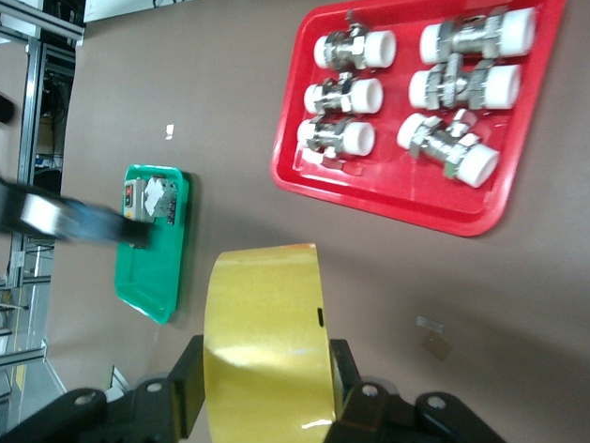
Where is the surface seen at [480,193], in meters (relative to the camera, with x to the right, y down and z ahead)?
(0.201, -0.030, 0.390)

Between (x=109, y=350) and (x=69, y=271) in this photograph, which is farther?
(x=69, y=271)

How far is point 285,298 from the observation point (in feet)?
0.48

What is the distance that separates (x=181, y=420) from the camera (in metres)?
0.12

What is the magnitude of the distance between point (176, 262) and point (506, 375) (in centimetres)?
60.0

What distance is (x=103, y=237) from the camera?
30.3cm

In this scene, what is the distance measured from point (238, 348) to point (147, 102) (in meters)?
0.89

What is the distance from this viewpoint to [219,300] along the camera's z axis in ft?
0.50

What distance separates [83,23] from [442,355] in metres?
1.43

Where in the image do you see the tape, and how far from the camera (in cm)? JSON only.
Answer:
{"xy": [267, 326], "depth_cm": 14.1}

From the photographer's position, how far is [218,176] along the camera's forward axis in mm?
699

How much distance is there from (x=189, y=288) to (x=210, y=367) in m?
0.65

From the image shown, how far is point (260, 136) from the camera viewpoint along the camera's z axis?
0.62m

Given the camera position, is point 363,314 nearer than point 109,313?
Yes

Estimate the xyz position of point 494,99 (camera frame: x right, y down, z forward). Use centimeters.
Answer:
(19.7, -12.1, 35.6)

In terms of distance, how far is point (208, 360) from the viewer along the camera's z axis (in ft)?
0.46

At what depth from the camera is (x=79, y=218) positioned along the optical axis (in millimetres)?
289

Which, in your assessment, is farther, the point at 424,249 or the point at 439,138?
the point at 424,249
